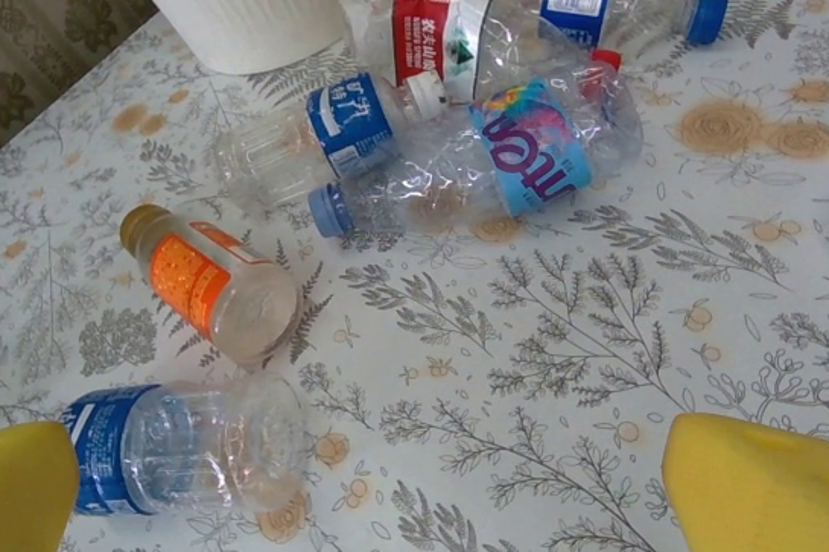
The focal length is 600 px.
- In the camera image, if the gripper moves a little to the right, is it moving away from or toward the labelled bottle at 235,297?
- away from
- Where, right or left, would the blue-labelled bottle at 276,157 be in a left-right mirrored copy of the picture?
- right
